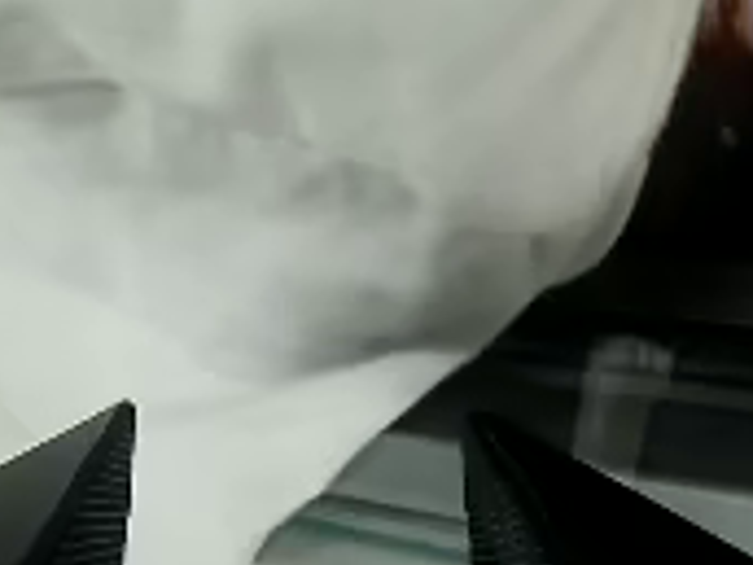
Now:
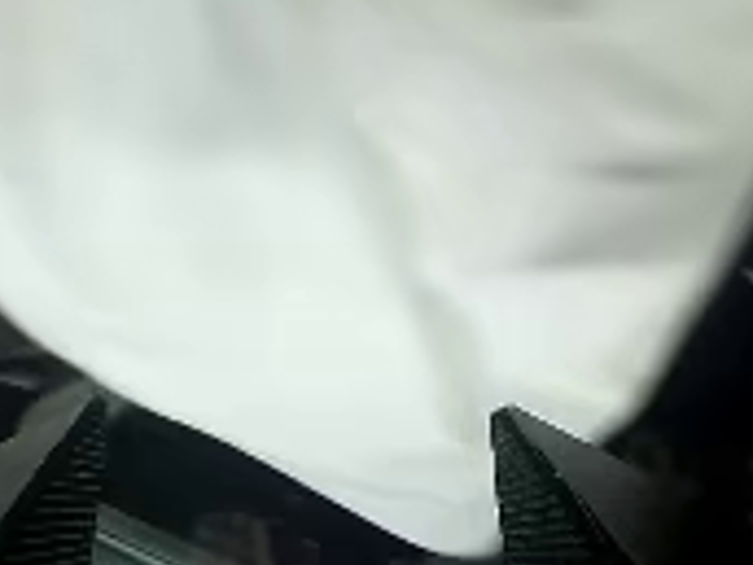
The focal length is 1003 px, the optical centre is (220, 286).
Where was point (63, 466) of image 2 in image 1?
on the gripper
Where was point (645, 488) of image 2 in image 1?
on the gripper
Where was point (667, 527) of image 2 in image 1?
on the gripper
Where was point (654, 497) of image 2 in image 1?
on the gripper
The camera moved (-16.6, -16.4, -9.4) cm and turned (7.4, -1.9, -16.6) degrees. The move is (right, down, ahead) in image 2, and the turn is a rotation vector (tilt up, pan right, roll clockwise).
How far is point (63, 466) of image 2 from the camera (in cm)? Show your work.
Match in image 1: it moves with the camera, so can't triangulate
Depth: about 14.8 cm
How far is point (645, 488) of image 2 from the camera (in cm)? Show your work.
Match in image 1: it moves with the camera, so can't triangulate
Depth: about 12.9 cm
